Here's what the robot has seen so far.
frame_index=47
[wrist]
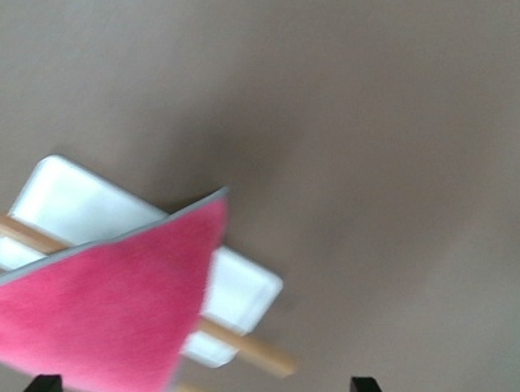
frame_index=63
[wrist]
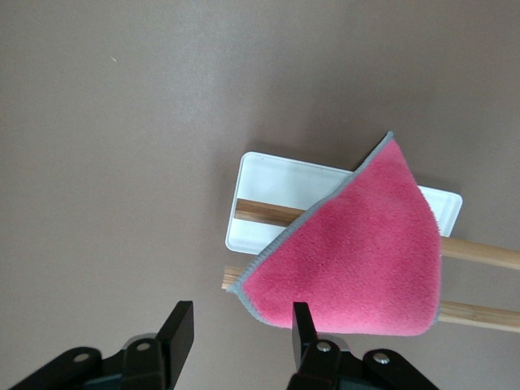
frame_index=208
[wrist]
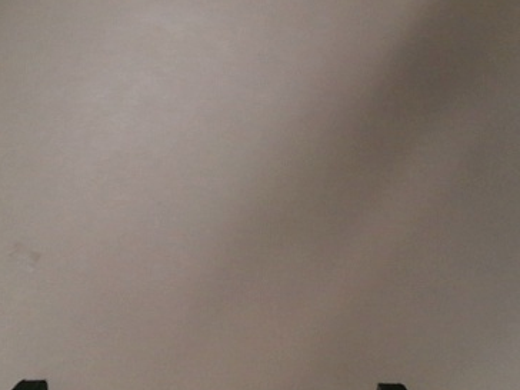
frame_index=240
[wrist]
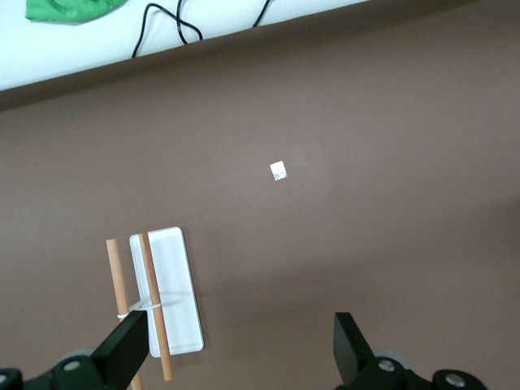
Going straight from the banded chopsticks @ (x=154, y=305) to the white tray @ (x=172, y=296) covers 107 millimeters.
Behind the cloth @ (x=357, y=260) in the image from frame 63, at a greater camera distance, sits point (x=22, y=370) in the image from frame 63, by 157 millimeters.
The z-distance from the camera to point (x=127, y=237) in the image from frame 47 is 349 millimeters.
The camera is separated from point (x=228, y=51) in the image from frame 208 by 536 millimeters.
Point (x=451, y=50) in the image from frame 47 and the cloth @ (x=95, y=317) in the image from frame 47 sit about 370 millimeters from each other.
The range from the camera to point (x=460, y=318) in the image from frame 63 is 225 millimeters.
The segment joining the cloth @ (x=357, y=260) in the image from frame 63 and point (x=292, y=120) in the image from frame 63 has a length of 158 millimeters.
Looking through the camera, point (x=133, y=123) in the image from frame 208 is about 545 millimeters away.
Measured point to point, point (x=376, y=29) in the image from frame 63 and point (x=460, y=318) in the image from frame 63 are 254 millimeters apart.
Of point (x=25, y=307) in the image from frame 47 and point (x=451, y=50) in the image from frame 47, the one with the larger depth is point (x=451, y=50) in the image from frame 47.
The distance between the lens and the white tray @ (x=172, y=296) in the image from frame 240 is 607 millimeters.
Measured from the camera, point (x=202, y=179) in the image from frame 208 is 559 millimeters away.
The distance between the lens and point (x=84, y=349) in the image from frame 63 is 109 millimeters.
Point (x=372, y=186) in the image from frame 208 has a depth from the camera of 568 millimeters.
